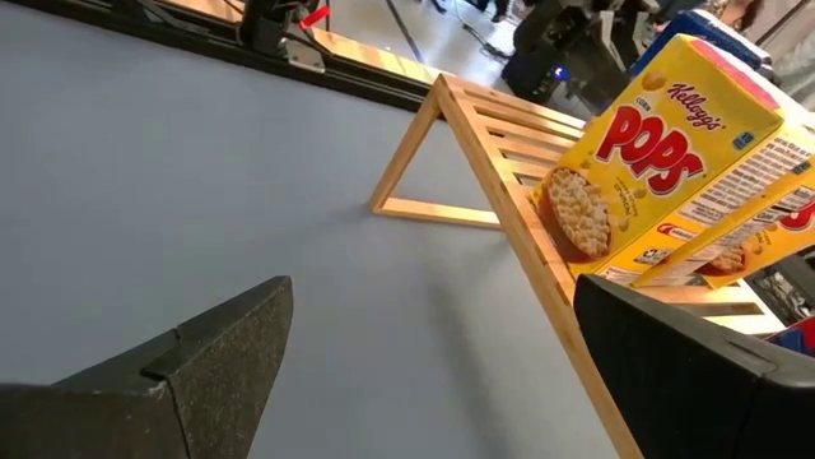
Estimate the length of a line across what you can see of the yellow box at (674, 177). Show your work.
Actual size ≈ 8.0 cm
Edges: (605, 111), (720, 221)
Size in the image = √((720 - 605)² + (221 - 111)²) = 159 px
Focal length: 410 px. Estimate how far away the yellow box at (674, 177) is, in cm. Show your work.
Distance from the camera = focal length · actual size / size in the image = 410 · 8.0 / 159 = 20.6 cm
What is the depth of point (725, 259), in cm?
29.9
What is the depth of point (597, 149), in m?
0.231
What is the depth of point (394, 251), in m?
0.427
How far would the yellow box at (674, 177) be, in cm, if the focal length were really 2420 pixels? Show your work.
Distance from the camera = focal length · actual size / size in the image = 2420 · 8.0 / 159 = 121.8 cm
